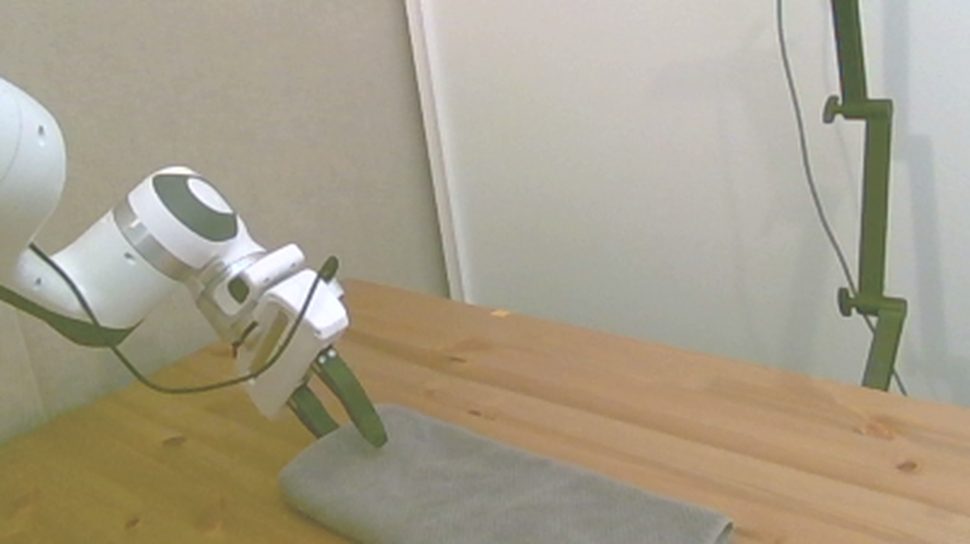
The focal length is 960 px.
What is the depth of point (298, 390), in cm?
96.0
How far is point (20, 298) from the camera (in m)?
0.779
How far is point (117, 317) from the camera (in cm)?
86.0
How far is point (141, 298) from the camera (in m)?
0.862
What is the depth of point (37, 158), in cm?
66.4
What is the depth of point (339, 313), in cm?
87.7
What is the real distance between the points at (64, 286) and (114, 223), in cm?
6.8
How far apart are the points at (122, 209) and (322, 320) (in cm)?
20.5
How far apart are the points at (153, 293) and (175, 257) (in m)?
0.043
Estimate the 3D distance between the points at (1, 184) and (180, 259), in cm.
23.2
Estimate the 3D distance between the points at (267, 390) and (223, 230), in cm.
18.6
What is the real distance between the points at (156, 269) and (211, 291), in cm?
8.1
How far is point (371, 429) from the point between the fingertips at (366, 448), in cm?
4.3
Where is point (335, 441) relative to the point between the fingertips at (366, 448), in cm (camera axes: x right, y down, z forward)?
-3.4, 0.0, 2.6
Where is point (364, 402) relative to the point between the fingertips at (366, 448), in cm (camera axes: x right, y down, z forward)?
0.1, -5.0, -2.4
